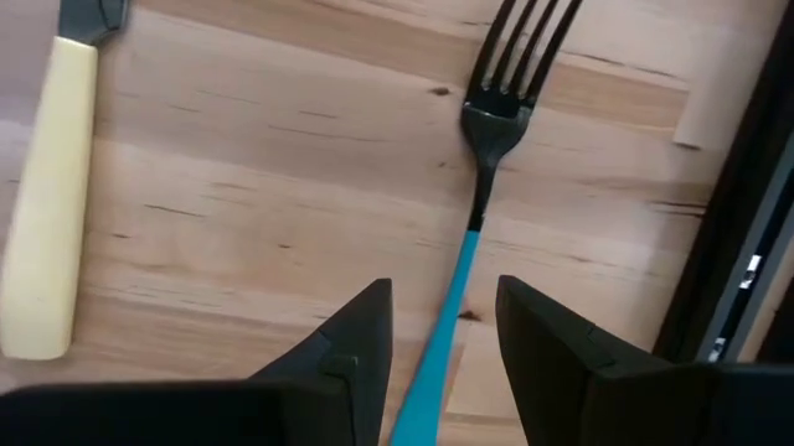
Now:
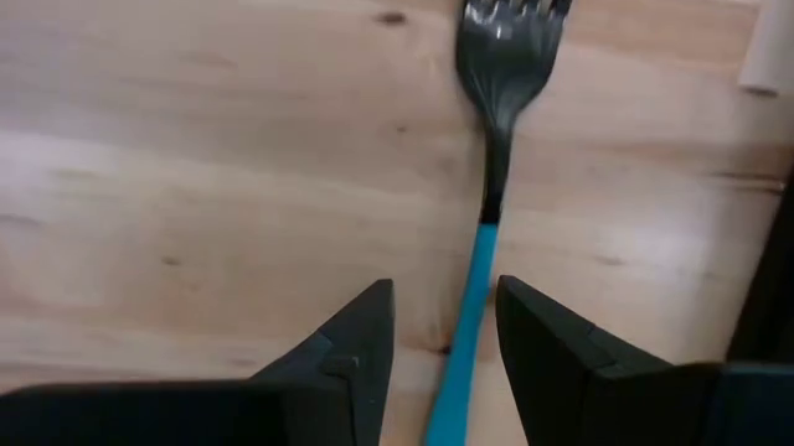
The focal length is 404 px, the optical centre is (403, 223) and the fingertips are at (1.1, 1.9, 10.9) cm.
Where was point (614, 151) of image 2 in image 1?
[581, 182]
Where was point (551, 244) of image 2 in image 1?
[534, 245]
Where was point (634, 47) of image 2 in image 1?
[598, 114]
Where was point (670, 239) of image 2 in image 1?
[622, 246]
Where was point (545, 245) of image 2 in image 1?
[529, 245]
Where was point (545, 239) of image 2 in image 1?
[529, 241]
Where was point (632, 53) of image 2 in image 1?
[596, 118]
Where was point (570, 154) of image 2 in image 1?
[548, 183]
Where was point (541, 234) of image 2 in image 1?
[526, 237]
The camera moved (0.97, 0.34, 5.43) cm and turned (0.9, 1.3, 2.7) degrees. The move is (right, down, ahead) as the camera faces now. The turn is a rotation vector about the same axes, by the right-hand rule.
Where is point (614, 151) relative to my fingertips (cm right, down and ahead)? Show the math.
In image 1: (581, 182)
Lens distortion: small
Without the rotation = (581, 182) rotated by (-0.9, -1.3, -2.7) degrees = (568, 181)
Shift in x = 568 − 614 = -46 px
Pixels from centre = 568 − 403 = 165 px
Depth = (focal length × move right − pixels from centre × move ahead) / shift = (404 × 0.97 − 165 × 5.43) / (-46) = (391.88 − 895.95) / (-46) = -504.07 / (-46) = 11.0 cm
Right of the camera = (x − centre x) × depth / focal length = (614 − 403) × 11.0 / 404 = 5.7 cm
Down from the camera = (y − centre y) × depth / focal length = (151 − 223) × 11.0 / 404 = -2.0 cm
From the fingertips = (right, down, depth) − fingertips = (5.7, -2.0, 11.0) − (1.1, 1.9, 10.9) = (4.6, -3.9, 0.1) cm
Between the fingers? no
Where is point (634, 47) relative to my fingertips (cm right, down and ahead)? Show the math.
In image 1: (598, 114)
Lens distortion: small
Without the rotation = (598, 114) rotated by (-0.9, -1.3, -2.7) degrees = (581, 113)
Shift in y = 113 − 47 = 66 px
Pixels from centre = 113 − 223 = -110 px
Depth = (focal length × move down − pixels from centre × move ahead) / shift = (404 × 0.34 − (-110) × 5.43) / 66 = (137.36 − (-597.3)) / 66 = 734.66 / 66 = 11.1 cm
Right of the camera = (x − centre x) × depth / focal length = (634 − 403) × 11.1 / 404 = 6.3 cm
Down from the camera = (y − centre y) × depth / focal length = (47 − 223) × 11.1 / 404 = -4.8 cm
From the fingertips = (right, down, depth) − fingertips = (6.3, -4.8, 11.1) − (1.1, 1.9, 10.9) = (5.2, -6.7, 0.2) cm
Between the fingers? no
